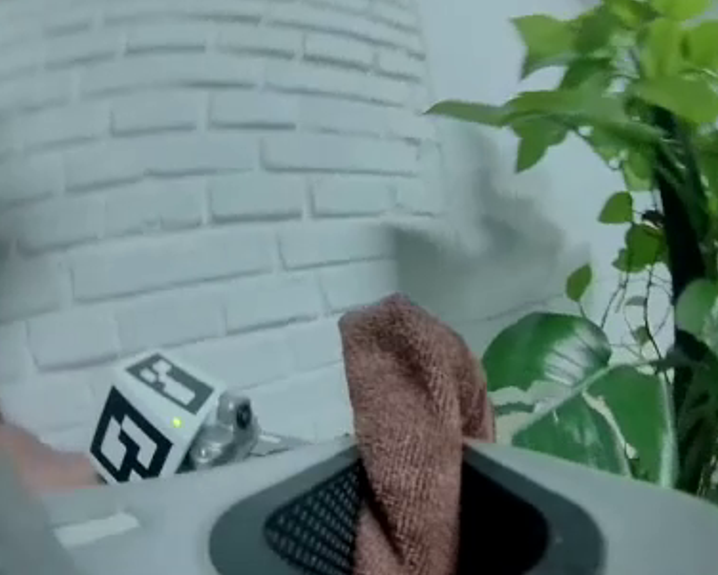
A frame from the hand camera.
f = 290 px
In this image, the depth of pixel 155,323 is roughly 0.309 metres.
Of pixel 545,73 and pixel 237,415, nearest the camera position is pixel 237,415.
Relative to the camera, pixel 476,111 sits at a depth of 0.307 metres.
